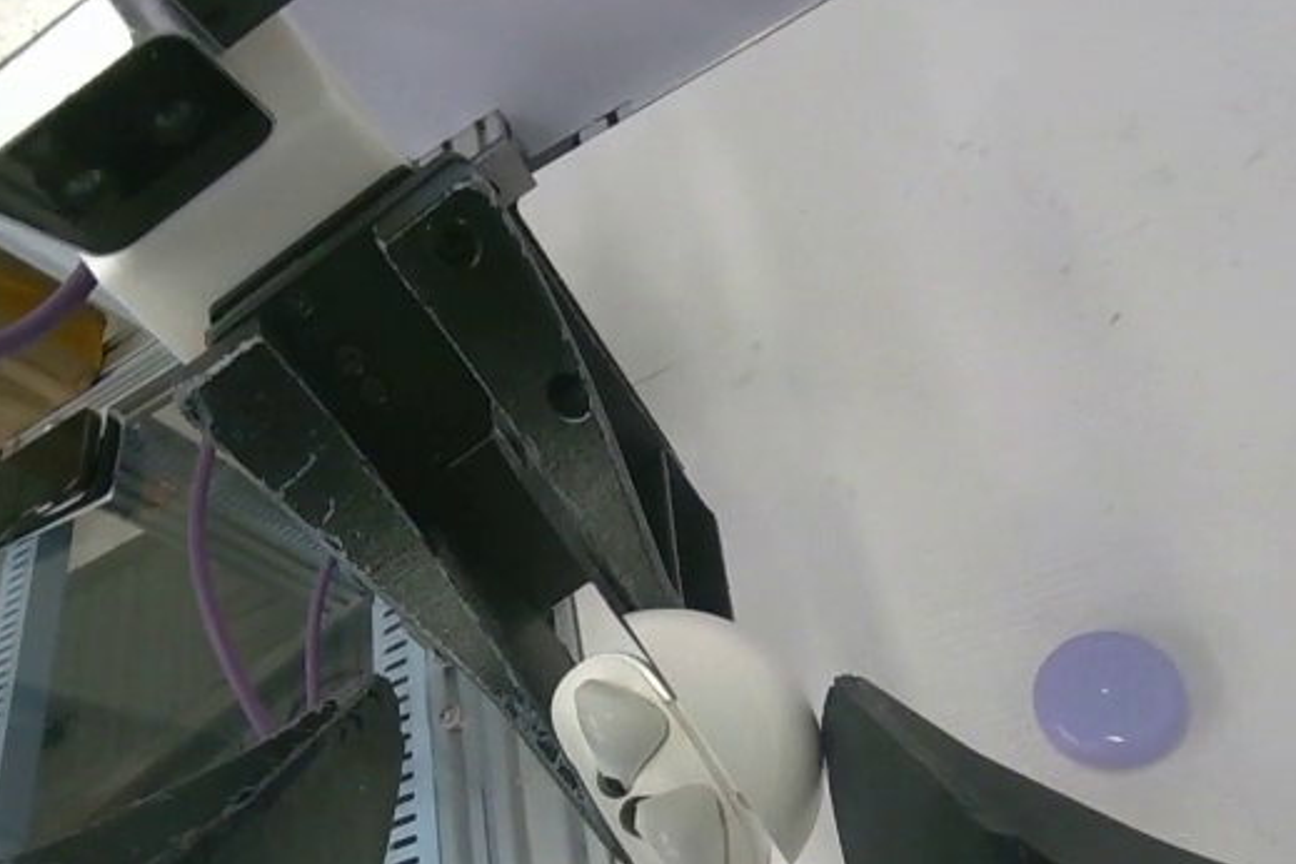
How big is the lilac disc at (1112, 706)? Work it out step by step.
True size ≈ 4.8 cm
Opposite edges: (1112, 633), (1112, 767)
Size in the image = 767 - 633 = 134 px
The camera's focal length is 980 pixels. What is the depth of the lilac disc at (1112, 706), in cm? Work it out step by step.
Depth = focal length · true size / size in the image = 980 · 4.8 / 134 = 35.1 cm
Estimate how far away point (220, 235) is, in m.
0.180
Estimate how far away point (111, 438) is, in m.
0.735
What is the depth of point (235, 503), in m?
0.659
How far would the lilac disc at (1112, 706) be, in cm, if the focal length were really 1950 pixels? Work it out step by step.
Depth = focal length · true size / size in the image = 1950 · 4.8 / 134 = 69.9 cm
